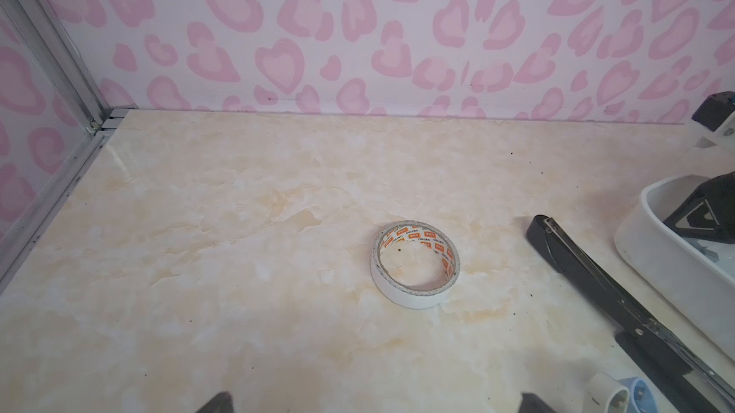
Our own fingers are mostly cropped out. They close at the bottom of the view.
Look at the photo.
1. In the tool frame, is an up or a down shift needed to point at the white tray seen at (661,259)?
To aim directly at the white tray seen at (661,259), the end effector must shift, in its own frame, down.
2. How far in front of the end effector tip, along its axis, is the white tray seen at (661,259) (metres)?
Moving straight along its axis, the tool tip reaches the level of the white tray seen at (661,259) after 0.205 metres.
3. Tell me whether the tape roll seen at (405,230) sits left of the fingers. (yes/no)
no
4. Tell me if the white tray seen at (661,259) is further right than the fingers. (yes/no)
yes
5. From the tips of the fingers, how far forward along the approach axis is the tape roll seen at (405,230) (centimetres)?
The gripper's remaining advance to be level with the tape roll seen at (405,230) is 23.8 centimetres.
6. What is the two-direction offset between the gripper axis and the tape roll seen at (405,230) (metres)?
To line the gripper up with the tape roll seen at (405,230) in its own frame, it should move 0.040 metres to the right and 0.047 metres down.
